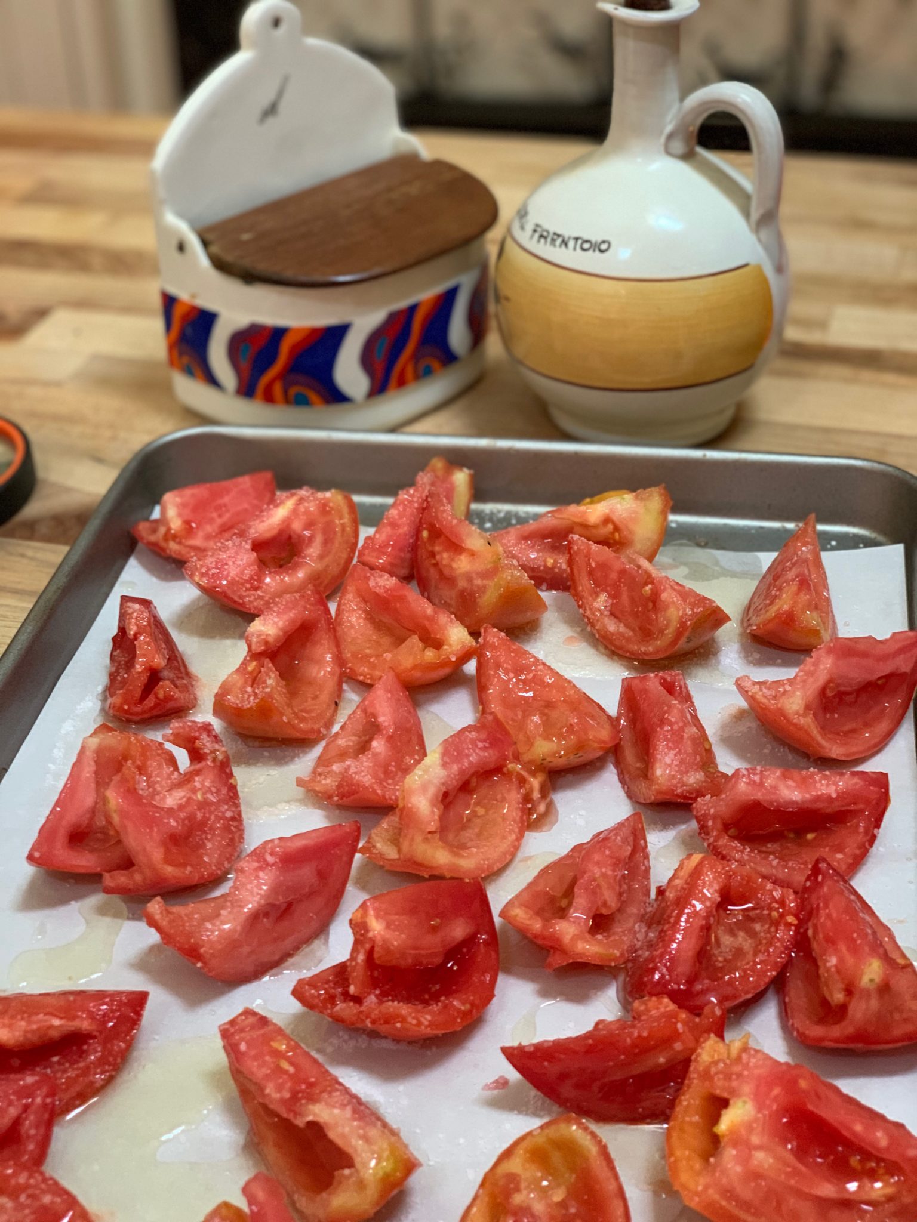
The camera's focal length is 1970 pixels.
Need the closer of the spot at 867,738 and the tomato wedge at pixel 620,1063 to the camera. tomato wedge at pixel 620,1063
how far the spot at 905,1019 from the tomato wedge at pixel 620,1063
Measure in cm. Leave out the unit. 8.4
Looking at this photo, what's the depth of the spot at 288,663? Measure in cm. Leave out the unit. 70.9
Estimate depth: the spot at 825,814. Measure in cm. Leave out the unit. 63.2
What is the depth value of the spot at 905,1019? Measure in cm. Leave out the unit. 56.5
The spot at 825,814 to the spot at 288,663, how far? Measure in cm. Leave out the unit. 20.0
